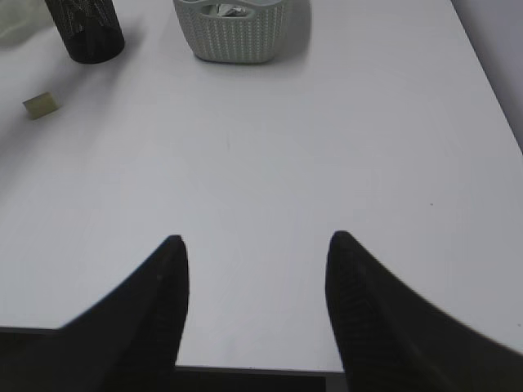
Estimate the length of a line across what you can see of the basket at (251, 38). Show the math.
Physical size ≈ 12.9 cm
Edges: (183, 31), (286, 31)
Size in pixels = 286 − 183 = 103 px
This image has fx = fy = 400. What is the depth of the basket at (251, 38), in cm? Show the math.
Depth = focal length × physical size / size in pixels = 400 × 12.9 / 103 = 50.1 cm
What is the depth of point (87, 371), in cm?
6.0
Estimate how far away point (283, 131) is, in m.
0.452
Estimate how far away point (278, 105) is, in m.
0.480
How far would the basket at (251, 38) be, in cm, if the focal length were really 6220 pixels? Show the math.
Depth = focal length × physical size / size in pixels = 6220 × 12.9 / 103 = 779.0 cm
